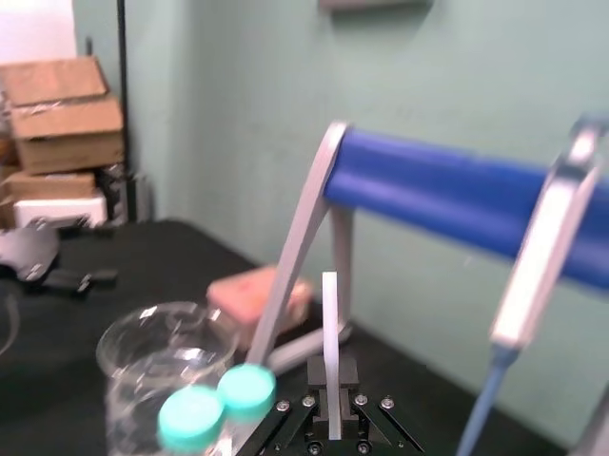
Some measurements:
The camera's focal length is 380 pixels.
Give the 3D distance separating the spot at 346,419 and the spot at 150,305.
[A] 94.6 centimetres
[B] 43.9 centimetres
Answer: [B] 43.9 centimetres
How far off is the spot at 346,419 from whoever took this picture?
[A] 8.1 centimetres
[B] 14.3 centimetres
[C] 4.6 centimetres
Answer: [B] 14.3 centimetres
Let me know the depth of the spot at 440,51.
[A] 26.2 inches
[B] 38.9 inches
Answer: [A] 26.2 inches
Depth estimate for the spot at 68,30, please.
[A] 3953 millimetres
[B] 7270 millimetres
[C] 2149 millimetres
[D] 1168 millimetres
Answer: [C] 2149 millimetres
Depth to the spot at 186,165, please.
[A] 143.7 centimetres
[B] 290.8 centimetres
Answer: [A] 143.7 centimetres
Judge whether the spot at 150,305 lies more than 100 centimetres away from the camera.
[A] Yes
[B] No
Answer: [B] No
